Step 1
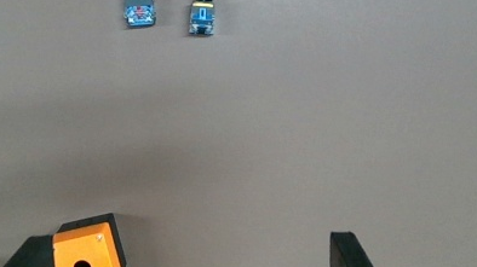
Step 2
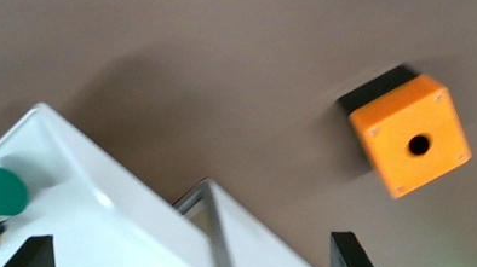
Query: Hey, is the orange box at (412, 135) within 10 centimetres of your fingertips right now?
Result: no
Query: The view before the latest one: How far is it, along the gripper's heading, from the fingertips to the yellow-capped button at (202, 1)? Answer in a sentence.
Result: Along where the gripper points, the separation between its tips and the yellow-capped button at (202, 1) is 42.0 centimetres.
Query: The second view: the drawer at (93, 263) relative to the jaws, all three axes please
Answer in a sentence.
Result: The displacement from the fingertips to the drawer at (93, 263) in the end-effector frame is 8.5 centimetres left, 10.6 centimetres down and 17.7 centimetres forward.
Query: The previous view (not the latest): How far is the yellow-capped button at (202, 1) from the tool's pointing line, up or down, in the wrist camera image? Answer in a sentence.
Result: According to the wrist camera, the yellow-capped button at (202, 1) sits relative to the claw's center line at 9.7 centimetres up.
